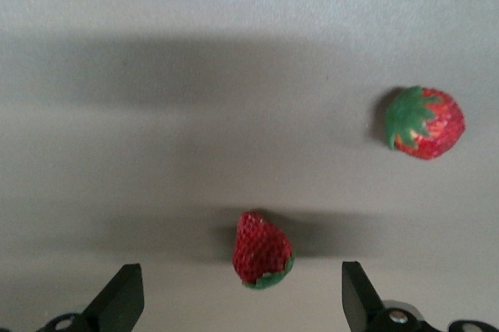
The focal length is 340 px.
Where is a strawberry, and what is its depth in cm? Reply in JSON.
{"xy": [424, 122], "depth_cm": 13.3}
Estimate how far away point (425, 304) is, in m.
0.190
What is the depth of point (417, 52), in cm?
14.6
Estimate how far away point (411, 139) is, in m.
0.137
